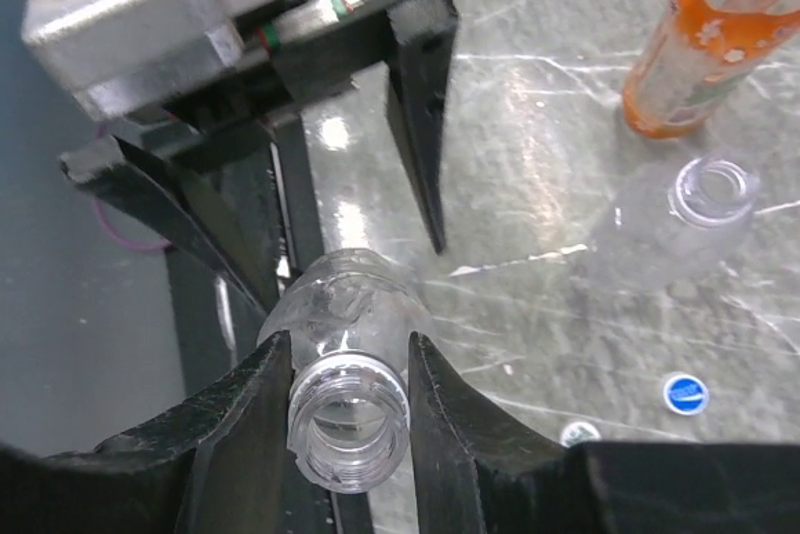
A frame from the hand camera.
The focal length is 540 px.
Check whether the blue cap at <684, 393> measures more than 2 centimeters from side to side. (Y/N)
Y
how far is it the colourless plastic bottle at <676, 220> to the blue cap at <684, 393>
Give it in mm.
204 millimeters
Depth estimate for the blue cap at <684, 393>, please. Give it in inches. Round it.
16 inches
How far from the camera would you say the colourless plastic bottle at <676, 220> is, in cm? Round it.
25 centimeters
